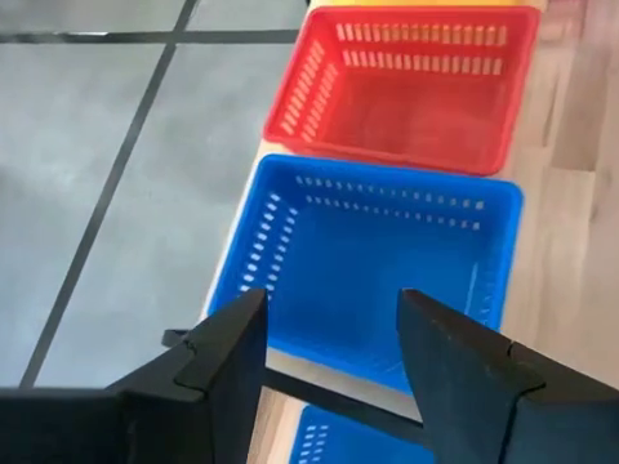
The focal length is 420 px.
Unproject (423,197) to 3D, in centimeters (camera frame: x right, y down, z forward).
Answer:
(7.0, -2.1, 25.7)

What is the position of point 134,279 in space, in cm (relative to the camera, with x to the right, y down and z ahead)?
(-68.8, 18.5, 162.6)

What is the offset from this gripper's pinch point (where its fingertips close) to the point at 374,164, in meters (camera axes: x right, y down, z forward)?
(0.031, -0.061, 0.144)

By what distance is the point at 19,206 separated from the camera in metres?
2.007

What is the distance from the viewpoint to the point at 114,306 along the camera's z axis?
1.612 meters

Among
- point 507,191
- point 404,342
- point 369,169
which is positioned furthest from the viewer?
point 369,169

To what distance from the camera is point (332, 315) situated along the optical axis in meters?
0.284

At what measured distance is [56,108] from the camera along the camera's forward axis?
7.187 ft

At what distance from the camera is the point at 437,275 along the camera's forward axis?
26.8 cm

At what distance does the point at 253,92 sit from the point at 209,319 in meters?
1.791

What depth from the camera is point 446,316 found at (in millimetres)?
88

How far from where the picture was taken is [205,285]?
1.506m

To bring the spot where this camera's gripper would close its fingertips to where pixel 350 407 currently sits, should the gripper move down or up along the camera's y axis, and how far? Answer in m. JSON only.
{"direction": "down", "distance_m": 0.079}

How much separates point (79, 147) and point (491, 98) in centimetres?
214.9

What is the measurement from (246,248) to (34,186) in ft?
7.247

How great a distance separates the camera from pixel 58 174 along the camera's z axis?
1997 millimetres

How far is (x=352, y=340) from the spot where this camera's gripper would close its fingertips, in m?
0.173

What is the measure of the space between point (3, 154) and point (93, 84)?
0.632 meters

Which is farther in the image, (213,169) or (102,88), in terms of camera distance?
(102,88)

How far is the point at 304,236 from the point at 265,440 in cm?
23.5

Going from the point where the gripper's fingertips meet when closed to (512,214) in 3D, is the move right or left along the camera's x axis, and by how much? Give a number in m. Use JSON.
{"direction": "right", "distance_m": 0.096}

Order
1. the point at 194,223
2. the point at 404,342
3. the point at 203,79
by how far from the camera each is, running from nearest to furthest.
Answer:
the point at 404,342, the point at 194,223, the point at 203,79

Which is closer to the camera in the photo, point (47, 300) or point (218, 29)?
point (47, 300)

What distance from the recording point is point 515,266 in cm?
39.8

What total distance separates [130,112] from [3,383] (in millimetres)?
1296

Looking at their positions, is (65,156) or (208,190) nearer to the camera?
(208,190)

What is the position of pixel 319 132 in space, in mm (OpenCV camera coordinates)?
(8, -81, 339)
